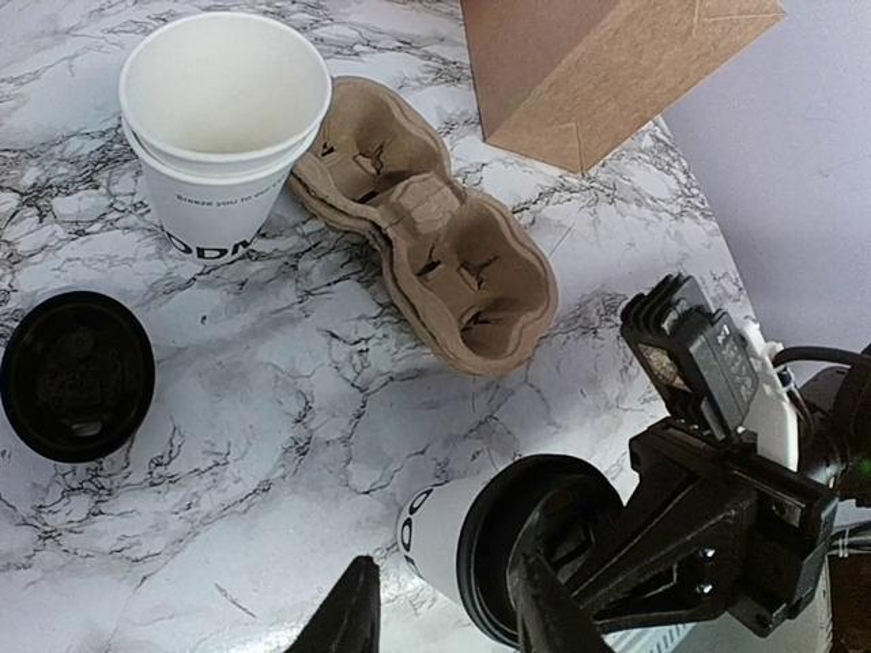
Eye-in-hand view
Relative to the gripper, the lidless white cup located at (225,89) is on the left.
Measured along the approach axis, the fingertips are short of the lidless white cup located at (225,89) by 14.4 centimetres.
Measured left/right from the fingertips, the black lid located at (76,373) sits 19.9 centimetres to the left.
